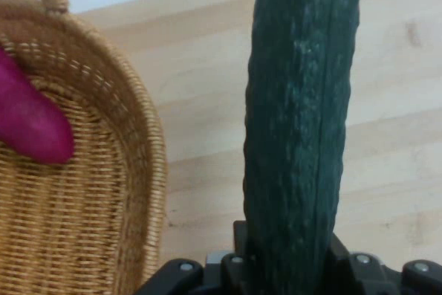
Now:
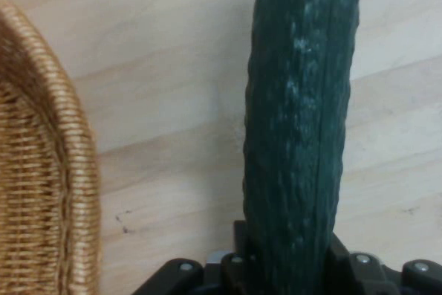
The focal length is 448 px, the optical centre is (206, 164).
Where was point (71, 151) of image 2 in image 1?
[155, 154]
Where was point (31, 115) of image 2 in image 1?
[110, 132]
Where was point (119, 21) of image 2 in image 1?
[181, 70]
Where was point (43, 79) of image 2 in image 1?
[140, 105]
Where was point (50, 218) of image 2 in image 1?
[116, 209]
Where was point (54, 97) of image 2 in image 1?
[147, 117]
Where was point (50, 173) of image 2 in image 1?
[120, 176]
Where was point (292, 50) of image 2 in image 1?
moved
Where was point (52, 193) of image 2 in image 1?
[119, 191]
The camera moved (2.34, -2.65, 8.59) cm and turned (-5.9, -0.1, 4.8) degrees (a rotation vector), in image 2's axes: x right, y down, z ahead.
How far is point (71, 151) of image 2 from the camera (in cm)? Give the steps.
Match in image 1: (155, 154)
Lens distortion: small
With the camera's turn undone = (155, 154) rotated by (5.9, 0.1, -4.8) degrees = (153, 112)
Disparity in x = 153 - 71 = 82 px
Pixels from centre = 153 - 206 = -53 px
Depth = (focal length · move right - pixels from centre · move ahead) / disparity = (448 · 2.34 - (-53) · 8.59) / 82 = (1048.32 - (-455.27)) / 82 = 1503.59 / 82 = 18.3 cm
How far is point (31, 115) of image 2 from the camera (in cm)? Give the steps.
Match in image 1: (110, 132)
Lens distortion: small
With the camera's turn undone = (110, 132) rotated by (5.9, 0.1, -4.8) degrees = (105, 93)
Disparity in x = 105 - 31 = 74 px
Pixels from centre = 105 - 206 = -101 px
Depth = (focal length · move right - pixels from centre · move ahead) / disparity = (448 · 2.34 - (-101) · 8.59) / 74 = (1048.32 - (-867.59)) / 74 = 1915.91 / 74 = 25.9 cm
